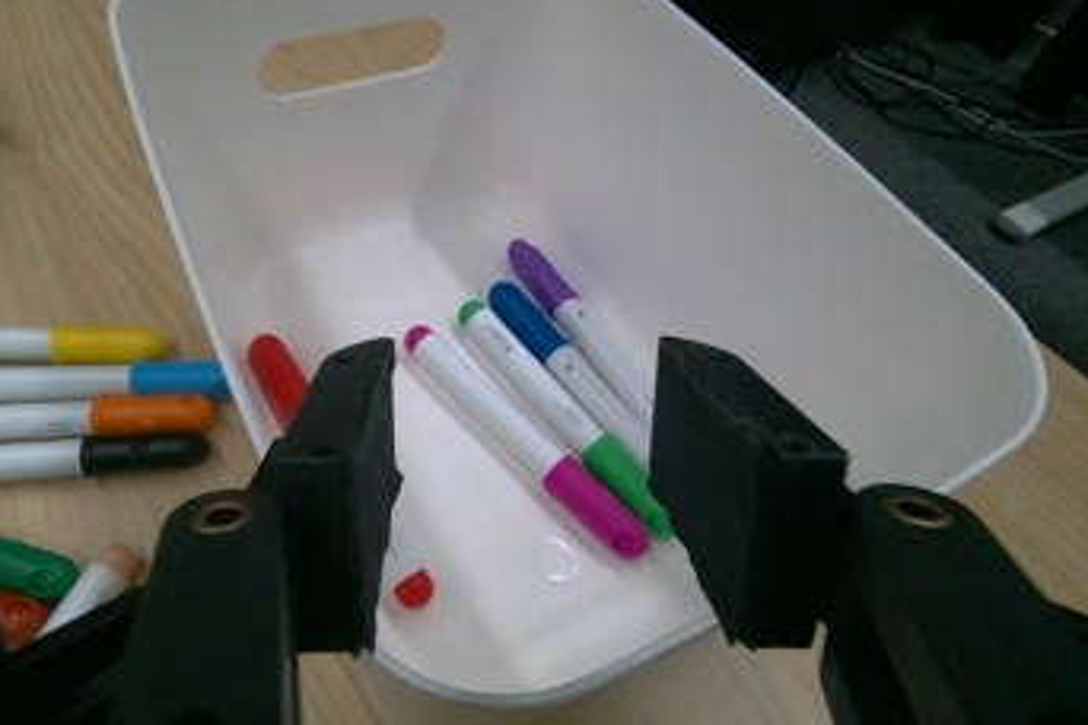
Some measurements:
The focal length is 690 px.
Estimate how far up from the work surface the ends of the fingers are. 0.178 m
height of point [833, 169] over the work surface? 0.144 m
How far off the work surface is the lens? 0.272 m
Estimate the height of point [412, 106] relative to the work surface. 0.072 m
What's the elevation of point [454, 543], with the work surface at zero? 0.000 m
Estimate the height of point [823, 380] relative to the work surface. 0.085 m
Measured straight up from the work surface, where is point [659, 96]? 0.121 m
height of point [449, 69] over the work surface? 0.087 m
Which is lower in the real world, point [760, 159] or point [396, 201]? point [396, 201]
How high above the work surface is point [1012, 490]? 0.000 m
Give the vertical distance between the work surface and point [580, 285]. 0.016 m
